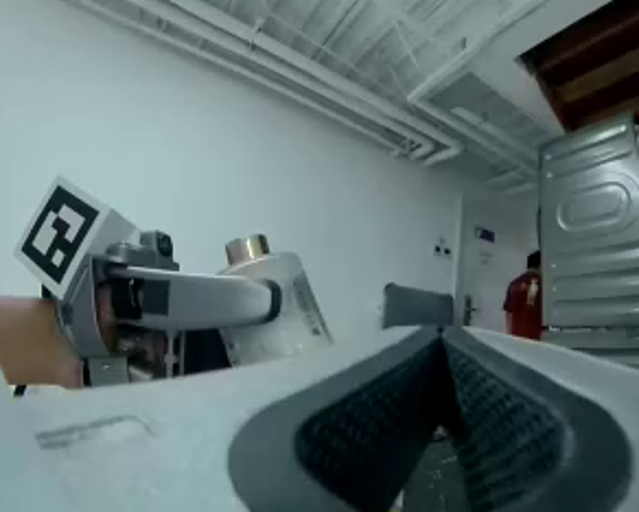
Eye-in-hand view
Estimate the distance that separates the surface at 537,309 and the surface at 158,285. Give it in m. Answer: 2.84 m
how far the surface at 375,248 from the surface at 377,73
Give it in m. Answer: 1.38 m
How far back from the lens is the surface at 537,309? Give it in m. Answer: 2.35 m
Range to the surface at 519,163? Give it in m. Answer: 2.38 m
